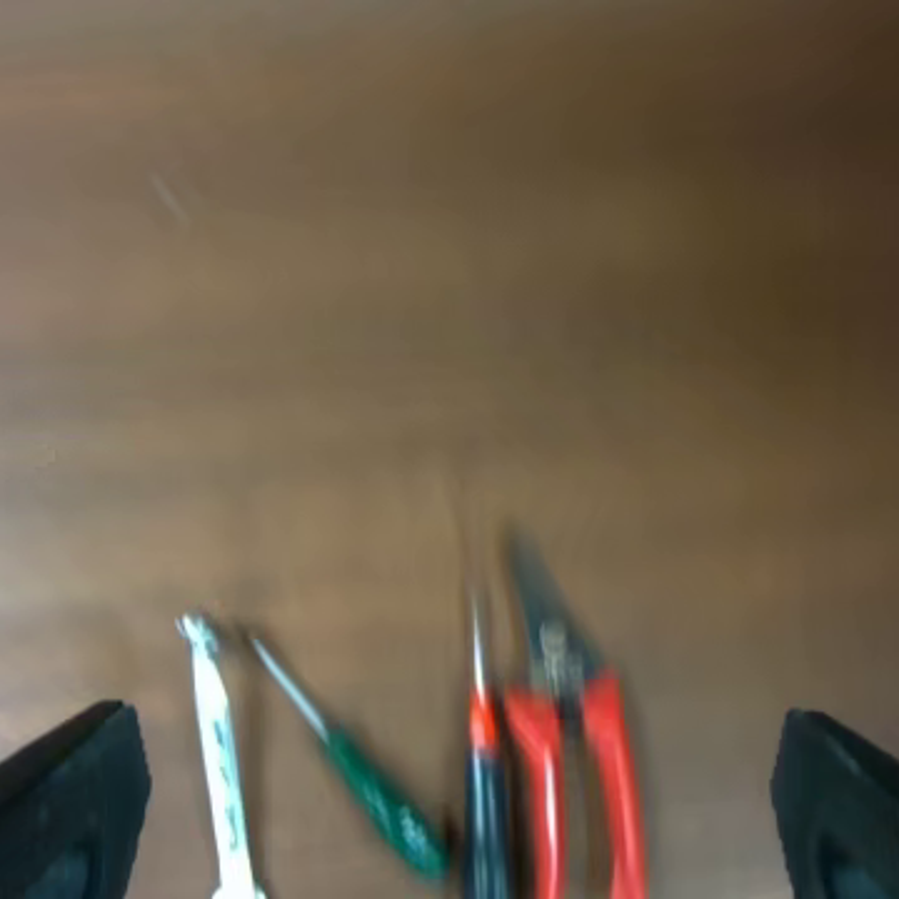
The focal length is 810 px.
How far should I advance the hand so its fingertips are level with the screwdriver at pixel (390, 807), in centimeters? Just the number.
16.7

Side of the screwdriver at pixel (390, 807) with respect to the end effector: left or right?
left

